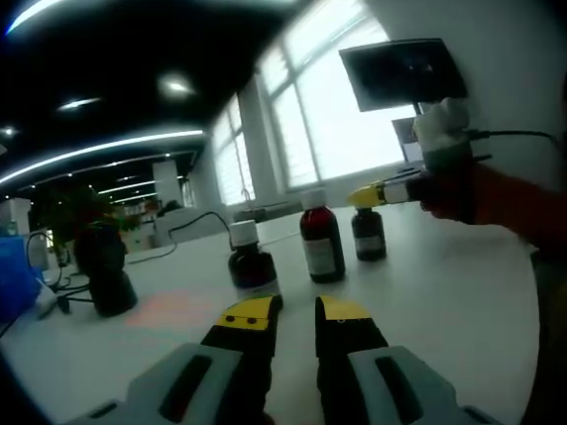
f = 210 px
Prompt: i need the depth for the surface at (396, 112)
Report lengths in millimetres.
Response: 1254 mm

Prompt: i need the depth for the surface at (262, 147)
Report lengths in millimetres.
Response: 2595 mm

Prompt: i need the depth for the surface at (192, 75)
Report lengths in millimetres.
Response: 2382 mm

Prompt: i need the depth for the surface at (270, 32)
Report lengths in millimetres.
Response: 2003 mm

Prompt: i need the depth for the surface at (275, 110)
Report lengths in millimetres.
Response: 2304 mm

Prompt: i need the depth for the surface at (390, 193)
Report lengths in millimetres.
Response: 224 mm

